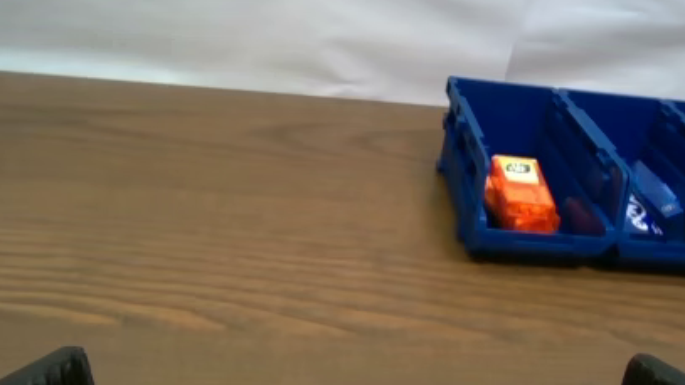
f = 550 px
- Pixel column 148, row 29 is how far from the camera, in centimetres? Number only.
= 58.3
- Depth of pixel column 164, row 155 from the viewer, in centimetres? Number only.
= 48.2
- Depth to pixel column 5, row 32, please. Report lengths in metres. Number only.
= 0.583
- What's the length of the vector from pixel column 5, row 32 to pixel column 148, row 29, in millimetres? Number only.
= 155
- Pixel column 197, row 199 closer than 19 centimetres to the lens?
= no
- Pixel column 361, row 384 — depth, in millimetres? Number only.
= 300
